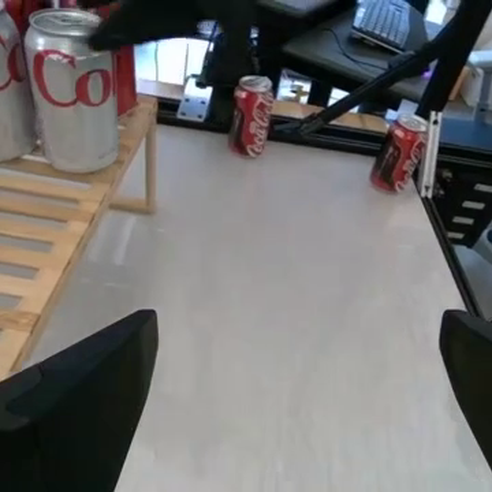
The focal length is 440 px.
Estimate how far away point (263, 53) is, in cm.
106.1
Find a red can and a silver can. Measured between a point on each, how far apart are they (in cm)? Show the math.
Red can: pixel (402, 155), depth ≈ 70.9 cm
Silver can: pixel (70, 70), depth ≈ 32.1 cm
Offset in the image plane ≈ 37.2 cm
Depth offset = 70.9 - 32.1 = 38.8 cm
Total distance = √(offset in the image plane² + depth offset²) = √(37.2² + 38.8²) = 53.8 cm
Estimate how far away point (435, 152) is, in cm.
77.8
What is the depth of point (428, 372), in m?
0.515
